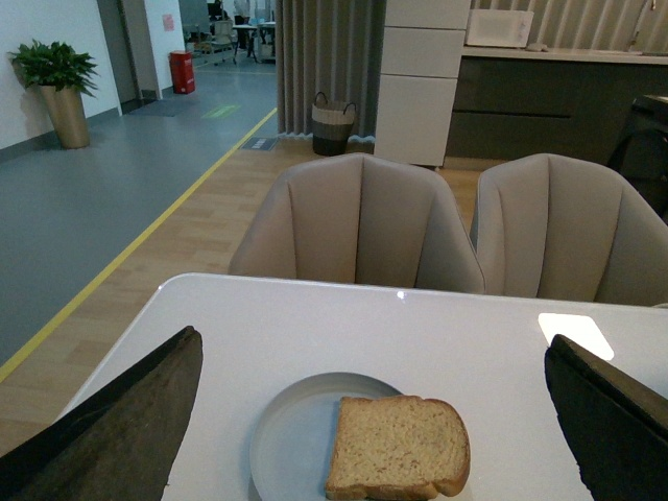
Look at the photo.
**In an image editor, if I drag the bread at x=400, y=448 horizontally until it overlaps the gripper, which direction, right or left, do I drag?
A) right B) left**
B) left

**Turned upside down, would this picture show the bread at x=400, y=448 on the gripper's left?
A) yes B) no**
A) yes

